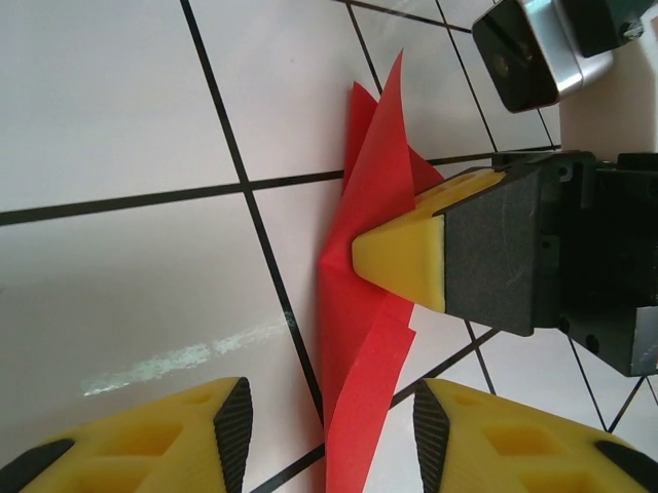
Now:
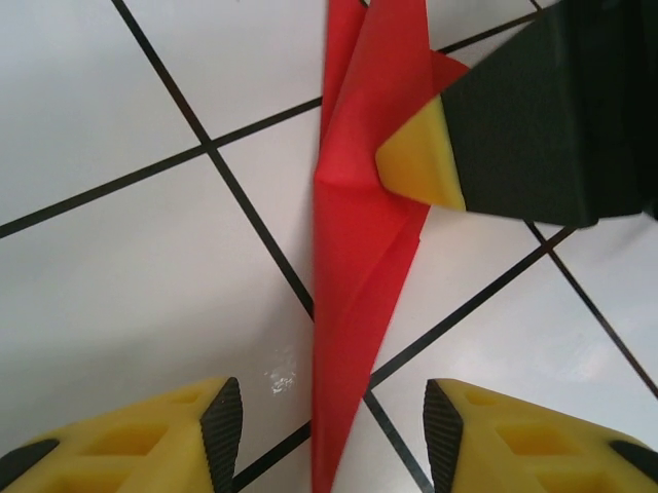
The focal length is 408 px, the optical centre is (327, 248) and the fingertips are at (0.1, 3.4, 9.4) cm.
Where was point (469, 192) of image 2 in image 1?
[450, 297]
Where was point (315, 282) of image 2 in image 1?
[315, 352]
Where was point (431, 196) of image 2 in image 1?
[415, 295]
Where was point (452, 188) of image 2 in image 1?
[438, 292]
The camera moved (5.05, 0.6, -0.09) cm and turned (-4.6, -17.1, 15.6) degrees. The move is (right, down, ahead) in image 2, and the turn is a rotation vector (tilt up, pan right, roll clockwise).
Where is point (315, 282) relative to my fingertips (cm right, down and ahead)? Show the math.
In image 1: (315, 352)
Lens distortion: small
With the camera's turn undone = (315, 352) rotated by (4.6, 17.1, -15.6) degrees = (463, 304)
Parallax in x = 463 - 315 = 148 px
Pixels from centre = 463 - 327 = 136 px
Depth = (focal length × move right - pixels from centre × move ahead) / parallax = (408 × 5.05 - 136 × (-0.09)) / 148 = (2060.4 - (-12.24)) / 148 = 2072.64 / 148 = 14.0 cm
Right of the camera = (x - centre x) × depth / focal length = (315 - 327) × 14.0 / 408 = -0.4 cm
Down from the camera = (y - centre y) × depth / focal length = (282 - 248) × 14.0 / 408 = 1.2 cm
Offset = (right, down, depth) - fingertips = (-0.4, 1.2, 14.0) - (0.1, 3.4, 9.4) = (-0.5, -2.2, 4.6) cm
Between the fingers? no
